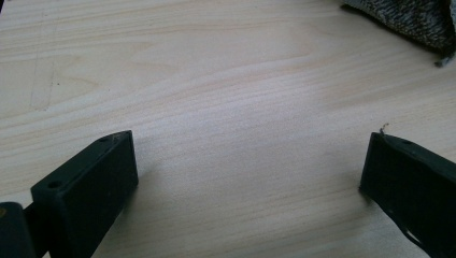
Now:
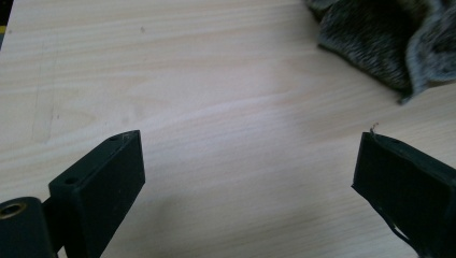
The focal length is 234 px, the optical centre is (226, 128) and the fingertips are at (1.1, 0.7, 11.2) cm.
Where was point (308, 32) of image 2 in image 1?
out of view
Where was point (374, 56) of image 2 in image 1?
[409, 12]
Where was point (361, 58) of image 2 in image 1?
[393, 16]
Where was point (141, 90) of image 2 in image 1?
[147, 56]
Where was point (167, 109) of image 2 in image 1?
[175, 74]
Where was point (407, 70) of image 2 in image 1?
[449, 24]
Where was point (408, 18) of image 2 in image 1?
out of view
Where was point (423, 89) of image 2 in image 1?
out of view
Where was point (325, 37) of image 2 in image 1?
out of view
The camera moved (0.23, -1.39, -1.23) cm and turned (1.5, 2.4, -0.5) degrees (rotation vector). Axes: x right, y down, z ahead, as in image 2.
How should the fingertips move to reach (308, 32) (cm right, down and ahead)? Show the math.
Same point in image 1: out of view, so can't triangulate
Depth ≈ 16.8 cm
Right of the camera = (x - centre x) · depth / focal length = (308 - 226) · 16.8 / 234 = 5.9 cm
Down from the camera = (y - centre y) · depth / focal length = (32 - 128) · 16.8 / 234 = -6.9 cm
Offset = (right, down, depth) - fingertips = (5.9, -6.9, 16.8) - (1.1, 0.7, 11.2) = (4.8, -7.6, 5.6) cm
Between the fingers? no
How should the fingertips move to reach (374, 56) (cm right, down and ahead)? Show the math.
Same point in image 1: (409, 12)
Lens distortion: small
With the camera's turn undone = (409, 12) rotated by (-1.5, -2.4, 0.5) degrees = (393, 24)
Shift in y = 24 - 56 = -32 px
Pixels from centre = 24 - 128 = -104 px
Depth = (focal length · move down - pixels from centre · move ahead) / shift = (234 · (-1.39) - (-104) · (-1.23)) / (-32) = (-325.26 - 127.92) / (-32) = -453.18 / (-32) = 14.2 cm
Right of the camera = (x - centre x) · depth / focal length = (374 - 226) · 14.2 / 234 = 9.0 cm
Down from the camera = (y - centre y) · depth / focal length = (56 - 128) · 14.2 / 234 = -4.4 cm
Offset = (right, down, depth) - fingertips = (9.0, -4.4, 14.2) - (1.1, 0.7, 11.2) = (7.9, -5.1, 3.0) cm
Between the fingers? no
